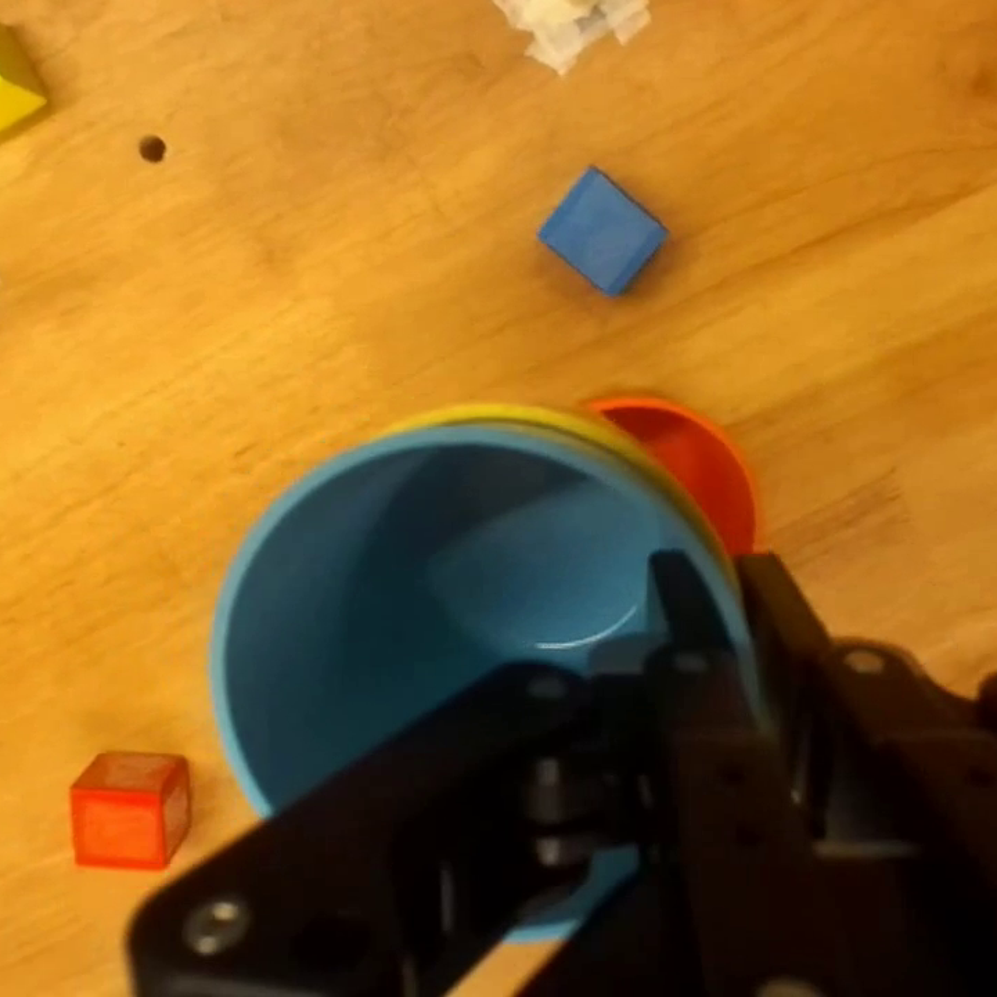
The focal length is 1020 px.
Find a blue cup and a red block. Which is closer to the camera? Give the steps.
Blue cup: pixel (442, 562), depth ≈ 20.3 cm
Red block: pixel (133, 791), depth ≈ 39.9 cm
Comparison: 20.3 < 39.9
Answer: blue cup
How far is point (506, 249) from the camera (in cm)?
36.0
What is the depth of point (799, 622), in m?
0.143
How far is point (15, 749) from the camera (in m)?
0.426
